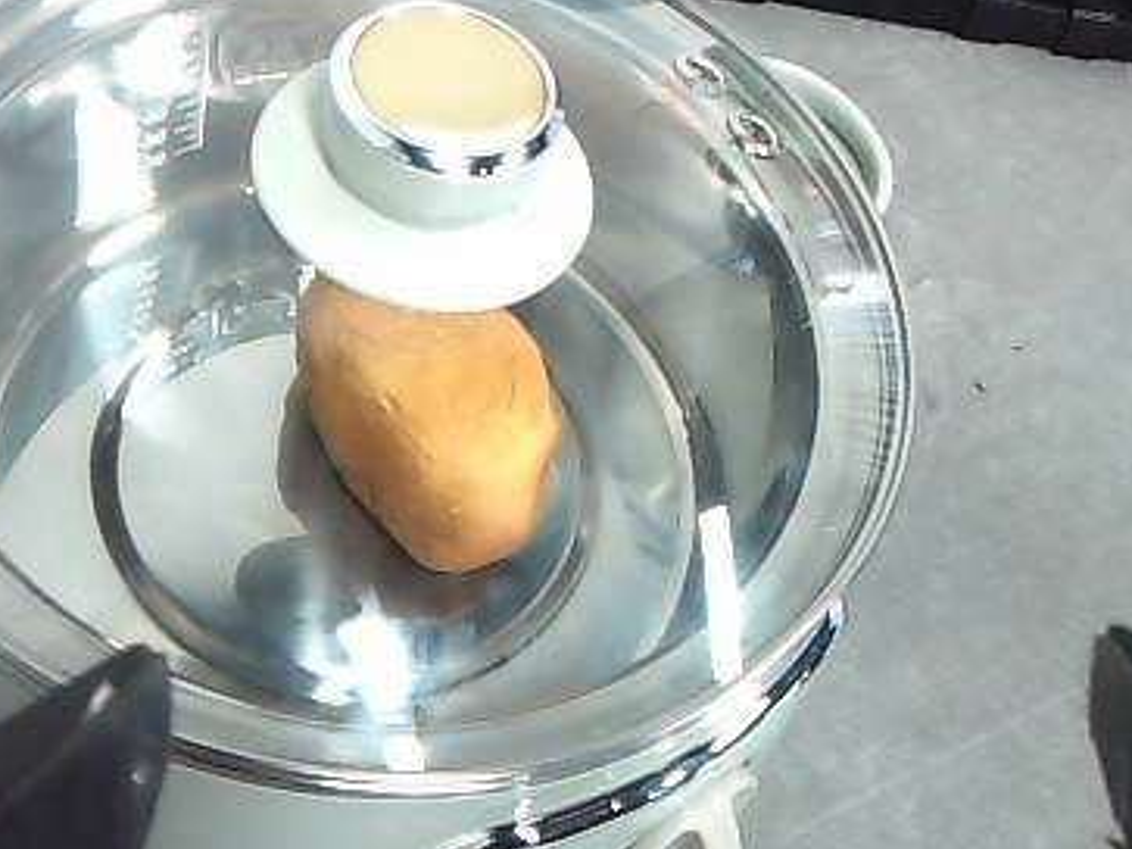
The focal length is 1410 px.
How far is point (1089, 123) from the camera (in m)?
0.657
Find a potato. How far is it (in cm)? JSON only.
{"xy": [435, 404], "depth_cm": 33.9}
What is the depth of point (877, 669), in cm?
45.7
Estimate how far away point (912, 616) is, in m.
0.472
